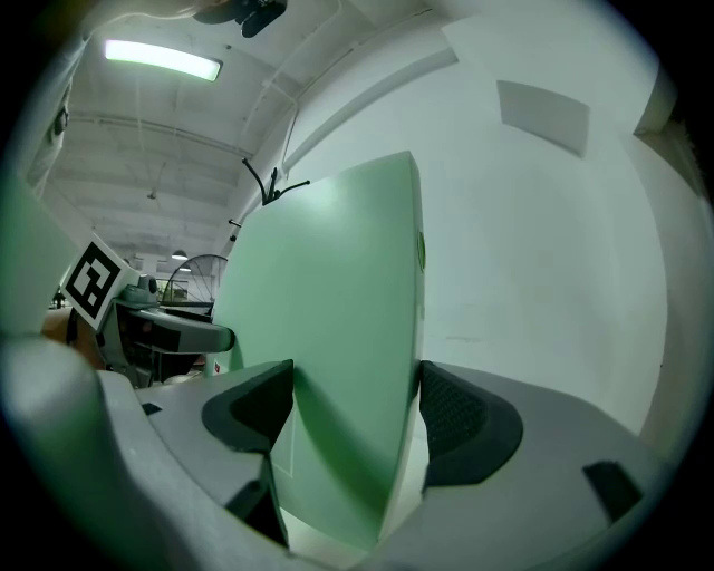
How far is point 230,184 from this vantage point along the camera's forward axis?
2.839m

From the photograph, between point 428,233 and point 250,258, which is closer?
point 250,258

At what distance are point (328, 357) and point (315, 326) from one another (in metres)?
0.021

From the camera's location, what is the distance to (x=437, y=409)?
2.40 inches

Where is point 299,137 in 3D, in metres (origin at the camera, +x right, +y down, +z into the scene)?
(-0.407, -1.050, 0.979)

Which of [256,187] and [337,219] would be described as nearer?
[337,219]

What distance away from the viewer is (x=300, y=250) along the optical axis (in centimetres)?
11.9

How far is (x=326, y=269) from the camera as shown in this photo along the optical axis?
0.350 feet

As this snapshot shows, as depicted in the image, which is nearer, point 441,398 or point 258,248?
point 441,398

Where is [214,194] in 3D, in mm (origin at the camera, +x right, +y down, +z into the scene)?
(-3171, -1949, 2891)

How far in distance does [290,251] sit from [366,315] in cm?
7.7

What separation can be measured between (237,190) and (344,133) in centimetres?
340.3

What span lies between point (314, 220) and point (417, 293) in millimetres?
91

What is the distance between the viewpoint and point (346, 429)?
70mm

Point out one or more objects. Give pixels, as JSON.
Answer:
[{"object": "ceiling lamp", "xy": [163, 60]}]

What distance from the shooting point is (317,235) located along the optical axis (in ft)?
0.383

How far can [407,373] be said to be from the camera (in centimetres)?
7.0

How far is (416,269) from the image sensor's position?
0.087 metres
